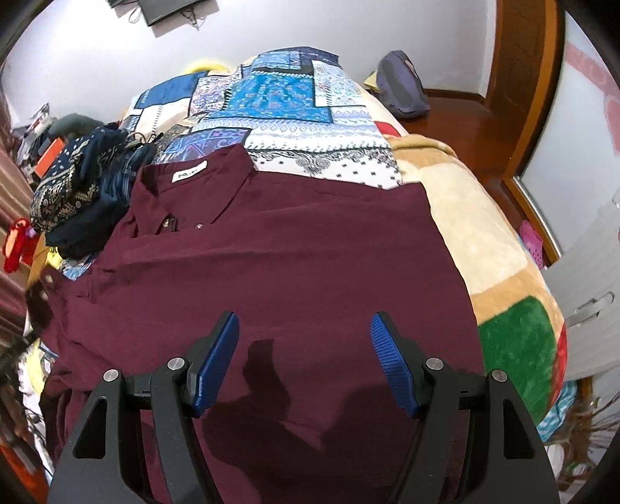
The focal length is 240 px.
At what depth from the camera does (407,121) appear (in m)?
1.15

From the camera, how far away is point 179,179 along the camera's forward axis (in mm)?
296

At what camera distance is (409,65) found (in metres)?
0.97

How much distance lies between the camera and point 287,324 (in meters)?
0.17

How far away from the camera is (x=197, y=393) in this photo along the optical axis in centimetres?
6.2

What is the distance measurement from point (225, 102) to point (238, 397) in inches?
23.72

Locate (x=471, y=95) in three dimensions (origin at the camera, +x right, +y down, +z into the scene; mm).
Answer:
(1367, -1303, 1226)

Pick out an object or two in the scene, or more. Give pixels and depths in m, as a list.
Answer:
- bed [477,233]: 0.216 m
- patchwork quilt [287,97]: 0.474 m
- maroon shirt [295,248]: 0.211 m

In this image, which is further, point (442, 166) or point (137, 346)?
point (442, 166)

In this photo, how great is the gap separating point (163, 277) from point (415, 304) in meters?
0.22

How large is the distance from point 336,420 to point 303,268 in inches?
4.74

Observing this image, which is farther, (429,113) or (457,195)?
(429,113)

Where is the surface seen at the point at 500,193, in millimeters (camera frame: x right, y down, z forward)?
(931, -300, 811)

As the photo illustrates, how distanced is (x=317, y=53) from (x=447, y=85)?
1364 millimetres

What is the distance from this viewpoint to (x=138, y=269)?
0.20 m

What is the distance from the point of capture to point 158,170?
0.986 feet

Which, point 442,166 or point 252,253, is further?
point 442,166

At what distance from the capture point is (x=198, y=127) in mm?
366
